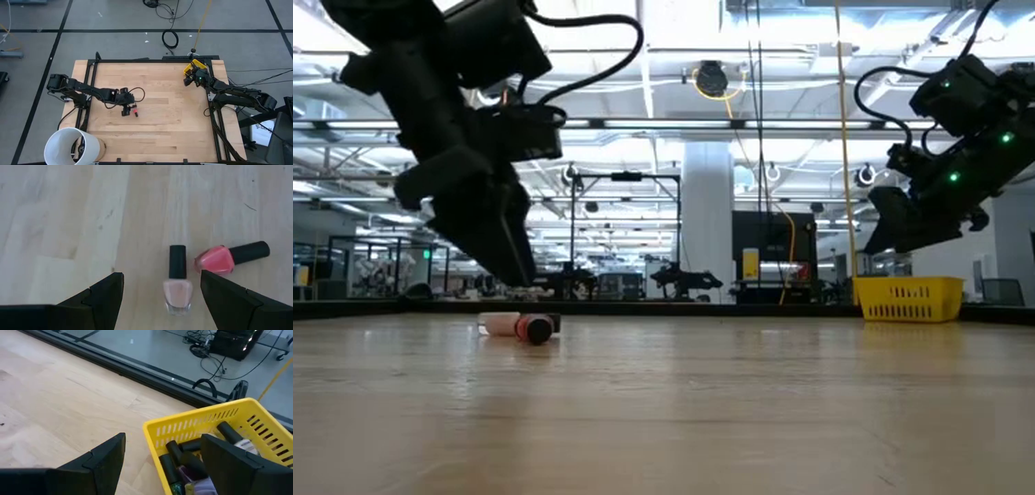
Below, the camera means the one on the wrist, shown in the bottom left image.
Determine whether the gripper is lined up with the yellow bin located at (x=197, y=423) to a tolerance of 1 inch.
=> no
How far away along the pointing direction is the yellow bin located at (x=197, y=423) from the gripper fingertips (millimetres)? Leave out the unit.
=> 74
